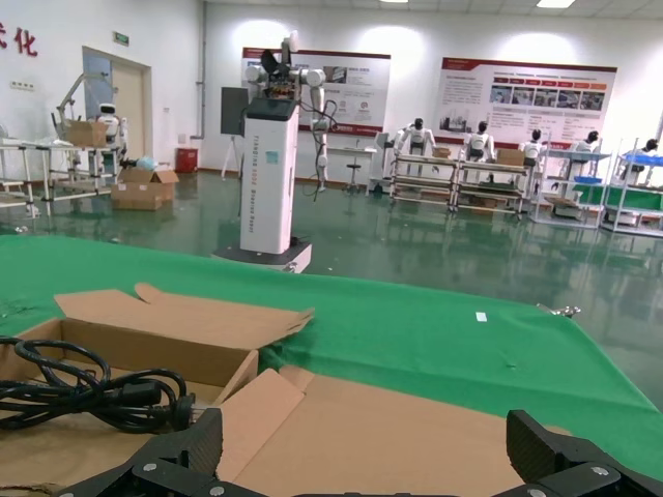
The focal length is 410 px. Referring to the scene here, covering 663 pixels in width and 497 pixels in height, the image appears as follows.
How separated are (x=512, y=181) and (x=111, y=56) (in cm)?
594.9

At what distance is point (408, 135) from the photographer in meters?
6.163

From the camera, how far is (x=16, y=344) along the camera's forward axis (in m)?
0.393

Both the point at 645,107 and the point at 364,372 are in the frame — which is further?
the point at 645,107

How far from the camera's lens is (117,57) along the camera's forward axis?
5.713 meters

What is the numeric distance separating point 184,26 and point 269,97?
208.16 inches

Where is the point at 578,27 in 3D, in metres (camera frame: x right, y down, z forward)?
(3.467, -3.169, 5.680)

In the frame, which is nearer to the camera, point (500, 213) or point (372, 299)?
point (372, 299)

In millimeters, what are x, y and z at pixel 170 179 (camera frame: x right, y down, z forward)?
(-2150, -941, 5328)

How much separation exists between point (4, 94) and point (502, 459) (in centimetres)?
607.0

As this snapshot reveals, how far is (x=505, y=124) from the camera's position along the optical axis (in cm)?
614.4

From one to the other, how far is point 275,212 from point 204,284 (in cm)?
185.9

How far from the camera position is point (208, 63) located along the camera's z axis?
6942 millimetres

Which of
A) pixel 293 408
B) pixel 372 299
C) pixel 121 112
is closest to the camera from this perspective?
pixel 293 408

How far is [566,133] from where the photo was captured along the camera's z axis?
598.2 cm

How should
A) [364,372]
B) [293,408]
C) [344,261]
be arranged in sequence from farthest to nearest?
[344,261] > [364,372] > [293,408]

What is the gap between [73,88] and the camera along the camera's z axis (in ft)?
17.001

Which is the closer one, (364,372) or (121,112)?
(364,372)

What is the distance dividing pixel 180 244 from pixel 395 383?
3.553m

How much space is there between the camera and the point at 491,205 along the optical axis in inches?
234.55

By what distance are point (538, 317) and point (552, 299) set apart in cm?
259.4

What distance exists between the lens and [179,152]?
6997 millimetres

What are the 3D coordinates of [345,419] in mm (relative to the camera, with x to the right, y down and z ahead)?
(12, 168, 403)
